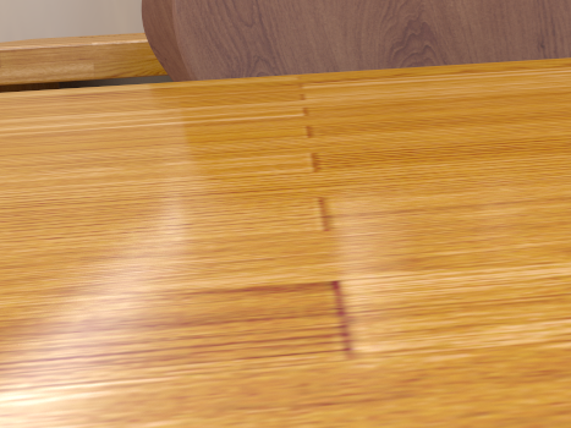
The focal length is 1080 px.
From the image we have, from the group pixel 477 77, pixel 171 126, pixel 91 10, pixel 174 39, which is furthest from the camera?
pixel 91 10

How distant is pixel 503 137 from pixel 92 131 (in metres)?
0.11

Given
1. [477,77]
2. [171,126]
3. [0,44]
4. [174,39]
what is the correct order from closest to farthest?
[171,126], [477,77], [174,39], [0,44]

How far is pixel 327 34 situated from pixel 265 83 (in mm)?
199

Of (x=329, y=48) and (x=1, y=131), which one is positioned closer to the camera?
(x=1, y=131)

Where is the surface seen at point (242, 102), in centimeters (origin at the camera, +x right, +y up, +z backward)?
(-1, 3, -33)

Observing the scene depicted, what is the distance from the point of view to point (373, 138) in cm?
22

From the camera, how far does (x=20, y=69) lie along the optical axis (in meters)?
1.47

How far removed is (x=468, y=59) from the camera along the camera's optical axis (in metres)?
0.60

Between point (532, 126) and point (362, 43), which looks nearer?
point (532, 126)

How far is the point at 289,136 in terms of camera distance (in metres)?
0.23

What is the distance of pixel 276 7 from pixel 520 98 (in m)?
0.33

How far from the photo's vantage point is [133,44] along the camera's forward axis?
1.47 meters

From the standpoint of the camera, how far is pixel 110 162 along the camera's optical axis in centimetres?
21

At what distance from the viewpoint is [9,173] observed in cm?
20

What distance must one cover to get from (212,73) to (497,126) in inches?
15.1

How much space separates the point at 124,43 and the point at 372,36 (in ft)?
3.01

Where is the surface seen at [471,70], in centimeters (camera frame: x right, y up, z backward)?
(7, 6, -41)

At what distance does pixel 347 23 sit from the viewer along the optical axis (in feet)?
1.96

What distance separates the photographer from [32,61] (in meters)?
1.47

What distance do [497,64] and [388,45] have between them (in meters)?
0.17

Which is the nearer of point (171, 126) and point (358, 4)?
point (171, 126)

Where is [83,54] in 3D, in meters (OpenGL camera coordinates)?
(-0.26, 0.21, -1.47)
